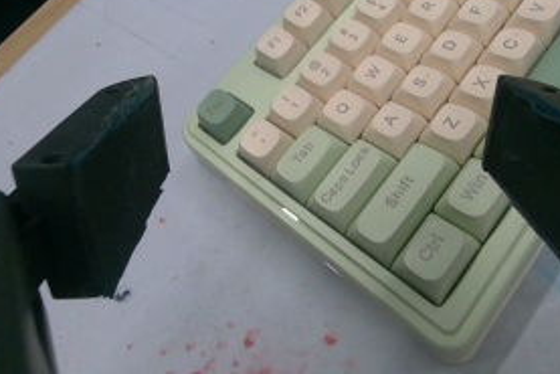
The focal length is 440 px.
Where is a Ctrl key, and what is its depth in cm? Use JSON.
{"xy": [433, 261], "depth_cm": 12.9}
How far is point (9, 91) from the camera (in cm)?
33.1
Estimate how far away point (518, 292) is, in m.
0.142
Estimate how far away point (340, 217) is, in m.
0.148
